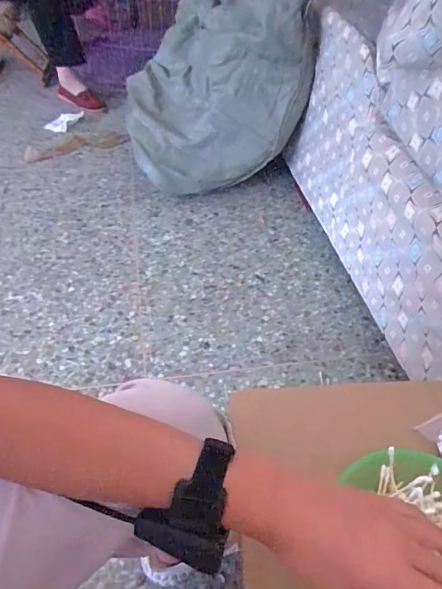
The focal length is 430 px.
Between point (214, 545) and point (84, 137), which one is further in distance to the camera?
point (84, 137)

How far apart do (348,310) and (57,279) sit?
811mm

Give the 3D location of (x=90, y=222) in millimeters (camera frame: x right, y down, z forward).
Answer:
(-411, -225, 1375)

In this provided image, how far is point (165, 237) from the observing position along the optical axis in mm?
1337

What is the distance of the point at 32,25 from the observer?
83.17 inches

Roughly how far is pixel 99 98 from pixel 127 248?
3.124 feet

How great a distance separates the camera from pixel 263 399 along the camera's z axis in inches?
19.05

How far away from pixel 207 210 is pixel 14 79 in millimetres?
1314

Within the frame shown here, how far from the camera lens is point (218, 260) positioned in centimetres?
127.1

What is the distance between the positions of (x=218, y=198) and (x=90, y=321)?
0.631 meters

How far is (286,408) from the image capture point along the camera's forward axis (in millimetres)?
478

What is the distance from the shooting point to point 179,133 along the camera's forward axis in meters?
1.441

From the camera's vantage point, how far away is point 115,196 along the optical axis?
152.3 centimetres

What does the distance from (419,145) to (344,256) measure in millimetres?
399

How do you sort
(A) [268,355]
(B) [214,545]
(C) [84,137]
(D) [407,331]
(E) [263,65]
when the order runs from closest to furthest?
(B) [214,545] → (D) [407,331] → (A) [268,355] → (E) [263,65] → (C) [84,137]

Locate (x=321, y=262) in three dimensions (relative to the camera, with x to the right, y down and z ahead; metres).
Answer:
(0.301, -0.094, 1.260)

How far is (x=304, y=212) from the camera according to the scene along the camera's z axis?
1.430 m

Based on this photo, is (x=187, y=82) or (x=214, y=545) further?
(x=187, y=82)

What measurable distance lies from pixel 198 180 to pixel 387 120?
648 mm

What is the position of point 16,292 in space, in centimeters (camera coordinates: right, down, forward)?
(-54.2, -0.5, 114.8)

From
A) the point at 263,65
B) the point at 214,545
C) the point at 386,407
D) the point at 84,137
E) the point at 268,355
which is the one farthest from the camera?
the point at 84,137

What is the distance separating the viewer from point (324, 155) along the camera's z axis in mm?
1235

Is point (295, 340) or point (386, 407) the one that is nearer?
point (386, 407)
